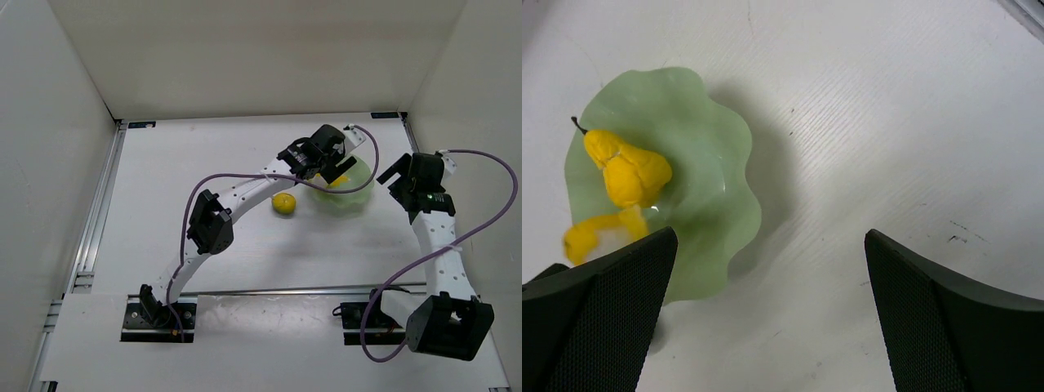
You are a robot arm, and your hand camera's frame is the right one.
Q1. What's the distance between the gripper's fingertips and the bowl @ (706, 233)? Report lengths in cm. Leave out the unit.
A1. 21.5

